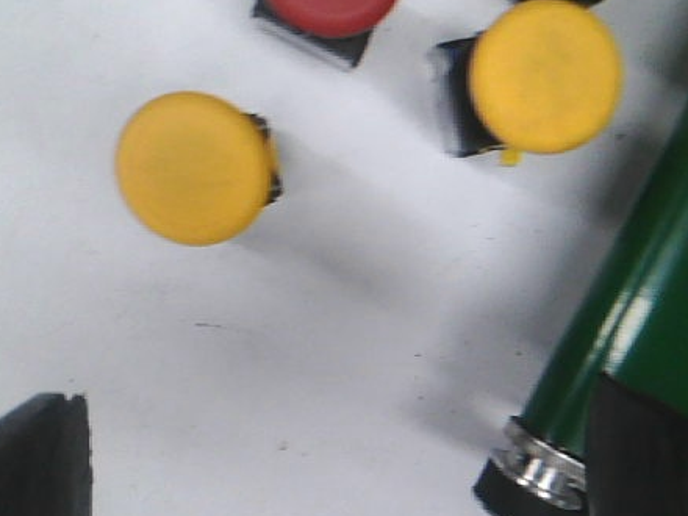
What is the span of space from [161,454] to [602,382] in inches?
7.77

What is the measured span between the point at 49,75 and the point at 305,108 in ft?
0.279

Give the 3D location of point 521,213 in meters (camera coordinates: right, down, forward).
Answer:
(0.063, -0.016, 0.272)

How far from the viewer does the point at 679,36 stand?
0.268 meters

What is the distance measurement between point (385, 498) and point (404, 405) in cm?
3.5

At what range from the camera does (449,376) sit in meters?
0.277

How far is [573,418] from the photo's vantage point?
0.688ft

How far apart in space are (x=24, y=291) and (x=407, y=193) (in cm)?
13.6

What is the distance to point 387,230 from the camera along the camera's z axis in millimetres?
269

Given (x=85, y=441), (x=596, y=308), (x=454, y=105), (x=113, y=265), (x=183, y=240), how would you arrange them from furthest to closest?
(x=113, y=265) > (x=454, y=105) > (x=596, y=308) > (x=183, y=240) > (x=85, y=441)

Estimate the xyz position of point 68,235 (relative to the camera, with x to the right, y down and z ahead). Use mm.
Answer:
(-94, -8, 261)

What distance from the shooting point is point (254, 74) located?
0.852ft

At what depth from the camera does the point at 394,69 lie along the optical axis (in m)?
0.263

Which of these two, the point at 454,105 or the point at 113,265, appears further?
the point at 113,265

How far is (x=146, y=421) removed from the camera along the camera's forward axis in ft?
0.889

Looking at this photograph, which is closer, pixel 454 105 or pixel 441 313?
pixel 454 105

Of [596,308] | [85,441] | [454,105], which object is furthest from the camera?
[454,105]

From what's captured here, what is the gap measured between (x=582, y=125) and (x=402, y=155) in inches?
3.22

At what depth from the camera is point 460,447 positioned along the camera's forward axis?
281 mm

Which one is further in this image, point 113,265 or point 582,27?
point 113,265

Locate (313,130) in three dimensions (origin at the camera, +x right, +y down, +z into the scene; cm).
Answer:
(-1.0, -4.4, 26.3)

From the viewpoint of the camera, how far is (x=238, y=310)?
10.58 inches

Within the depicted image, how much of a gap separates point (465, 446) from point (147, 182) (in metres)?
0.158
